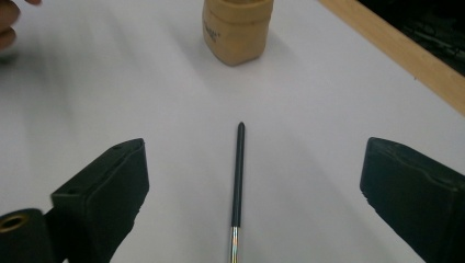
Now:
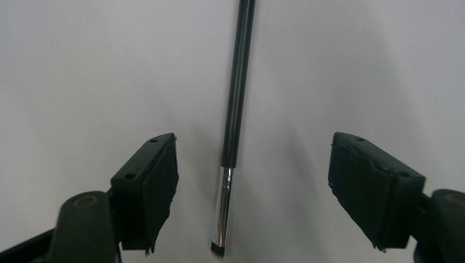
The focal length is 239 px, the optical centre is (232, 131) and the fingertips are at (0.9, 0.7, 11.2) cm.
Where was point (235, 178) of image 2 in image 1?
[241, 236]
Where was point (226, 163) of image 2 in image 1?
[233, 223]
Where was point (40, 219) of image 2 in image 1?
out of view
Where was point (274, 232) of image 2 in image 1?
out of view
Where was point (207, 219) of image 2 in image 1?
out of view
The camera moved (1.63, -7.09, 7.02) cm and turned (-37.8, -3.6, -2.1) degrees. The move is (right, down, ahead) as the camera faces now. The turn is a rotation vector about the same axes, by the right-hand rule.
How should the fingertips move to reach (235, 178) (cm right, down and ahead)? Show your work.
Same point in image 1: (241, 236)
Lens distortion: small
With the camera's turn undone = (241, 236) rotated by (37.8, 3.6, 2.1) degrees = (255, 72)
Parallax in y = 72 - 178 = -106 px
Pixels from centre = 72 - 131 = -59 px
Depth = (focal length * move down - pixels from centre * move ahead) / parallax = (239 * (-7.09) - (-59) * 7.02) / (-106) = (-1694.51 - (-414.18)) / (-106) = -1280.33 / (-106) = 12.1 cm
Right of the camera = (x - centre x) * depth / focal length = (235 - 232) * 12.1 / 239 = 0.2 cm
Down from the camera = (y - centre y) * depth / focal length = (178 - 131) * 12.1 / 239 = 2.4 cm
From the fingertips = (right, down, depth) - fingertips = (0.2, 2.4, 12.1) - (0.9, 0.7, 11.2) = (-0.7, 1.7, 0.9) cm
Would the fingertips close on that exact spot? no
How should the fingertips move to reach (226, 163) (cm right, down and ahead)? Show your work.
Same point in image 1: (233, 223)
Lens distortion: small
With the camera's turn undone = (233, 223) rotated by (37.8, 3.6, 2.1) degrees = (248, 59)
Parallax in y = 59 - 163 = -104 px
Pixels from centre = 59 - 131 = -72 px
Depth = (focal length * move down - pixels from centre * move ahead) / parallax = (239 * (-7.09) - (-72) * 7.02) / (-104) = (-1694.51 - (-505.44)) / (-104) = -1189.07 / (-104) = 11.4 cm
Right of the camera = (x - centre x) * depth / focal length = (226 - 232) * 11.4 / 239 = -0.3 cm
Down from the camera = (y - centre y) * depth / focal length = (163 - 131) * 11.4 / 239 = 1.5 cm
From the fingertips = (right, down, depth) - fingertips = (-0.3, 1.5, 11.4) - (0.9, 0.7, 11.2) = (-1.2, 0.8, 0.2) cm
Would the fingertips close on that exact spot? yes
